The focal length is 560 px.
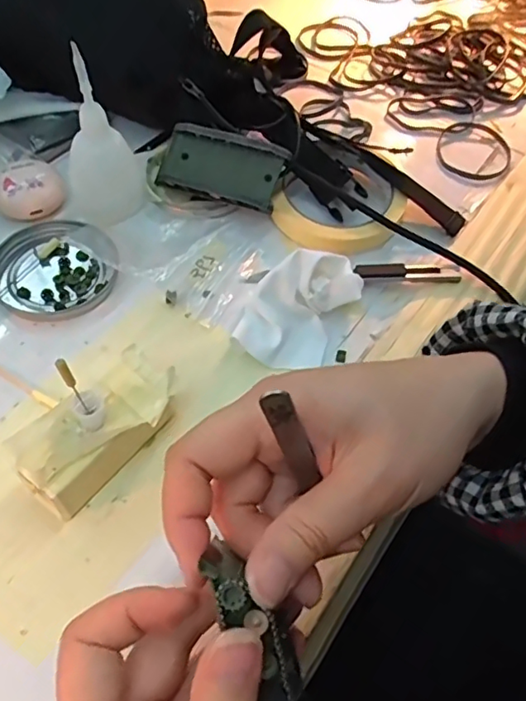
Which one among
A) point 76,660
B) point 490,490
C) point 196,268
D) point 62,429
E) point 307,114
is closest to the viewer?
point 76,660

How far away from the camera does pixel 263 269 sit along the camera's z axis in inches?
15.07

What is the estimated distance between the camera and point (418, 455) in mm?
195

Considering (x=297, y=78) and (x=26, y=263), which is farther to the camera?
(x=297, y=78)

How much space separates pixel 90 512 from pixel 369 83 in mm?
430

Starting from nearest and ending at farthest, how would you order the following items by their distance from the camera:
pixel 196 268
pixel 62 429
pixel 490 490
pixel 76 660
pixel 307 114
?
1. pixel 76 660
2. pixel 490 490
3. pixel 62 429
4. pixel 196 268
5. pixel 307 114

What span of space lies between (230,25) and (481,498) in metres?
0.508

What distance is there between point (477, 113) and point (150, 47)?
0.281 meters

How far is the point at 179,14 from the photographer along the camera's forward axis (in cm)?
41.1

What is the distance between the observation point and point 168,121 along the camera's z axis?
426 millimetres

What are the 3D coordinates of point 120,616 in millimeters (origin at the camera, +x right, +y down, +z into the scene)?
(-48, 90, 190)

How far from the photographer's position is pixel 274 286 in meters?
0.340

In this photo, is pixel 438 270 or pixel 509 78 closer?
pixel 438 270

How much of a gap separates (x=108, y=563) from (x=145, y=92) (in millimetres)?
327

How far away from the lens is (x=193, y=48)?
0.412 m

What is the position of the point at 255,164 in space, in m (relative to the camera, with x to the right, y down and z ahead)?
(-0.005, -0.126, 0.383)

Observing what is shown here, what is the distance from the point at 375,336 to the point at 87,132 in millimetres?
219

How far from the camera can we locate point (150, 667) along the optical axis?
0.645ft

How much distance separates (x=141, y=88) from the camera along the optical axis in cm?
41.6

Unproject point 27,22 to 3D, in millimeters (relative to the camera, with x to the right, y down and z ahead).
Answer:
(-179, -249, 429)

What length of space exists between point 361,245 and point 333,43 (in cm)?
28.8

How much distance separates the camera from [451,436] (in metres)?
0.199

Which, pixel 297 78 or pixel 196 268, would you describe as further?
pixel 297 78
